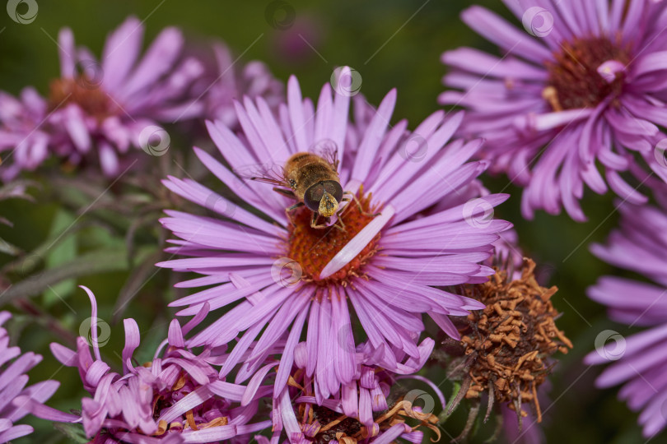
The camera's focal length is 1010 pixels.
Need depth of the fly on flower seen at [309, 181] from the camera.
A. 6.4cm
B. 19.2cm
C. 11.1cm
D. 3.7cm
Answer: C. 11.1cm
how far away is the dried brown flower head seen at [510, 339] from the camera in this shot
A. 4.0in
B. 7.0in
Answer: A. 4.0in
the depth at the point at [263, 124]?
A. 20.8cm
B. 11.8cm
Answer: B. 11.8cm
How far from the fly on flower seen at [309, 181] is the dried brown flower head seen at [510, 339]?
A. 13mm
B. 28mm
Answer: B. 28mm
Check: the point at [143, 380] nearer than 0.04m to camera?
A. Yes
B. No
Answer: B. No
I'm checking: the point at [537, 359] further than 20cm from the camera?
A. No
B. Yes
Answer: A. No
